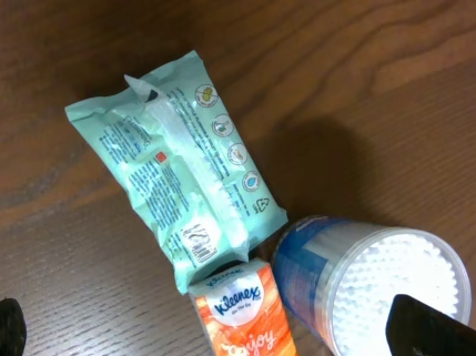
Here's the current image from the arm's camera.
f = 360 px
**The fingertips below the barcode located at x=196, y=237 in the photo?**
Yes.

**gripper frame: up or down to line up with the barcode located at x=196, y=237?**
In the tool frame, pointing straight at the barcode located at x=196, y=237 requires the gripper to move down.

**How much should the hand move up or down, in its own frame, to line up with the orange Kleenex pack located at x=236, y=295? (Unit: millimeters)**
The TCP, moving up or down in the gripper's frame to center on the orange Kleenex pack located at x=236, y=295, needs to go 71 mm down.

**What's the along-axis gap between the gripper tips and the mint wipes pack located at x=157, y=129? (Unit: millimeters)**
126 mm ahead.

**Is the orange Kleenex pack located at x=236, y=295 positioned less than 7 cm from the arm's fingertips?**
no

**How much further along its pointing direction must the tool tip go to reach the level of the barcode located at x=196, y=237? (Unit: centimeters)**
Around 11.7 cm to go.

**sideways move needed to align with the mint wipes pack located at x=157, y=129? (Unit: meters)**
0.024 m left to line up with the mint wipes pack located at x=157, y=129.

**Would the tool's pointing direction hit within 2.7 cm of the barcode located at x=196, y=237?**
no

